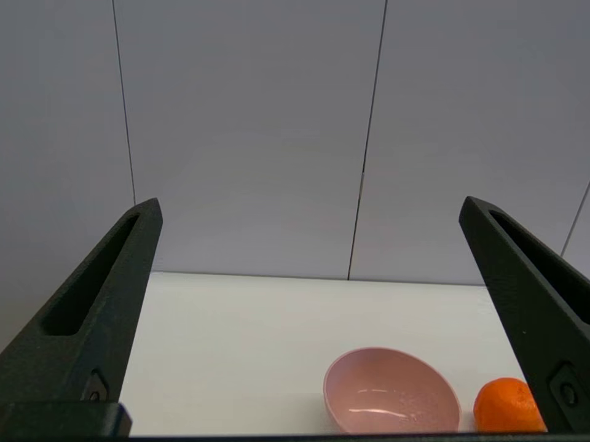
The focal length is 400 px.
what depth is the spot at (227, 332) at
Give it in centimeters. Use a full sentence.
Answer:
The range from the camera to the spot at (227, 332) is 62.1 cm.
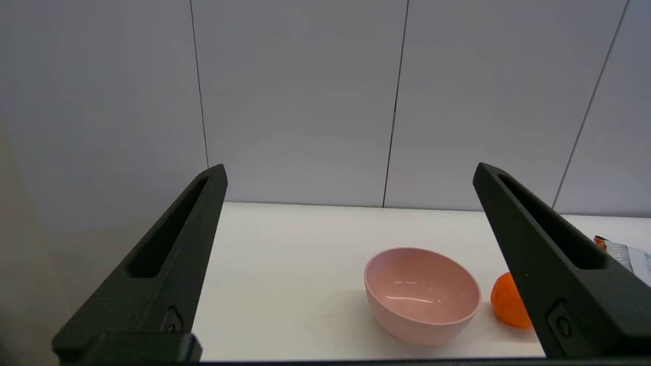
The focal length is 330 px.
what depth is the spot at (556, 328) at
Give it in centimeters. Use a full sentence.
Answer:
The range from the camera to the spot at (556, 328) is 7.9 cm.
